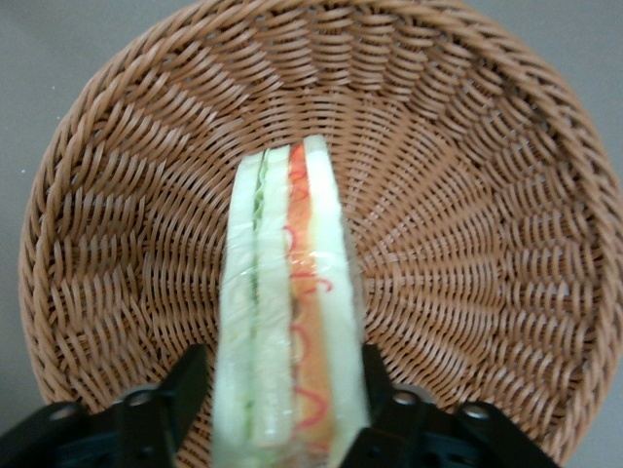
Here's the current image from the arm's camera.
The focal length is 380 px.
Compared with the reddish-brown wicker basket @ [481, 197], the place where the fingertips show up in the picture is lower.
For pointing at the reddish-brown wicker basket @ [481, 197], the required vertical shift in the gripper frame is up.
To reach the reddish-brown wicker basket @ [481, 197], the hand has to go right.
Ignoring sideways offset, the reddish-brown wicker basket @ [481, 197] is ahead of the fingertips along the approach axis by 67 millimetres.
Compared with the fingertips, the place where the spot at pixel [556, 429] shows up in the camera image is lower.
